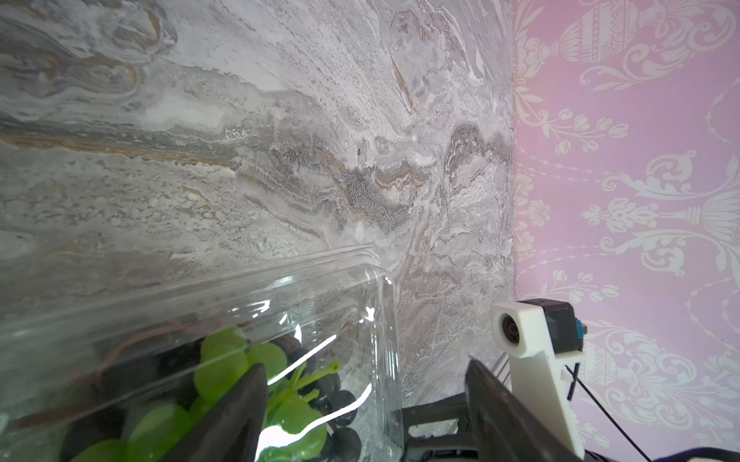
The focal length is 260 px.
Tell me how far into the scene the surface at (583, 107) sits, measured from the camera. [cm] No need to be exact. 45 cm.
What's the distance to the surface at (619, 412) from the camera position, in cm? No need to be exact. 49 cm.
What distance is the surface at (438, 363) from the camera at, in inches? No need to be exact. 13 in.
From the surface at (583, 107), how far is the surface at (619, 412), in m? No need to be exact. 0.54 m.
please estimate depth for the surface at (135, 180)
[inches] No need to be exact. 5 in.
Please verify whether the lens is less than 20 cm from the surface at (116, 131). Yes.
